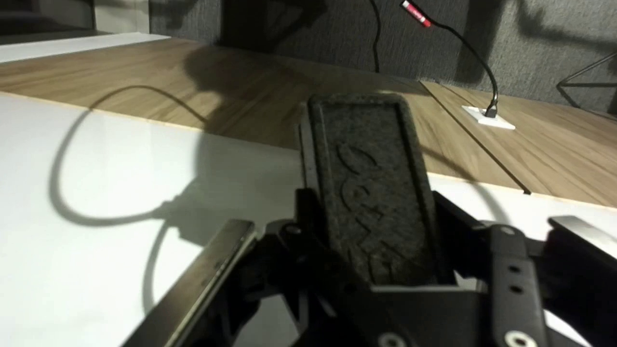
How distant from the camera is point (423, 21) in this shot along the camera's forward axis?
3.972ft

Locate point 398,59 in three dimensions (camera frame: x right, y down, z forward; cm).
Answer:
(33.0, -41.6, 128.3)

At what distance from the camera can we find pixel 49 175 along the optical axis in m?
0.35

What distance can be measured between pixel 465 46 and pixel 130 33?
3.946 ft

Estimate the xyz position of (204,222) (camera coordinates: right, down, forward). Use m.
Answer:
(-0.092, 0.044, 0.314)

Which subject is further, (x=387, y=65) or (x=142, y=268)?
(x=387, y=65)

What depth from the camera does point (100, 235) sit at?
275 mm

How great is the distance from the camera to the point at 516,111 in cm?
103.3

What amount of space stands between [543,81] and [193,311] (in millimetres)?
1485

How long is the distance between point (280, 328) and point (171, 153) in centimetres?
28.8

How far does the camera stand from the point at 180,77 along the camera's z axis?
0.80 metres

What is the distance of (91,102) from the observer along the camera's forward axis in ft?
1.82

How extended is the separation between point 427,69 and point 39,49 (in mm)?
1157

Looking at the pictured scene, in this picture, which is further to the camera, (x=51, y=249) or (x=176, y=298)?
(x=51, y=249)

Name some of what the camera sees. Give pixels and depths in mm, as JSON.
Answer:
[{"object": "white outlet plate", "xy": [487, 121], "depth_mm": 837}, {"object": "dark grey felt-like block", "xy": [371, 159], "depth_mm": 147}]

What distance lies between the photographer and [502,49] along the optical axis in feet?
4.00

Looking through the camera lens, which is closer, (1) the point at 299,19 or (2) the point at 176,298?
(2) the point at 176,298

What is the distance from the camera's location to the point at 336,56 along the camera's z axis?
1.31 meters
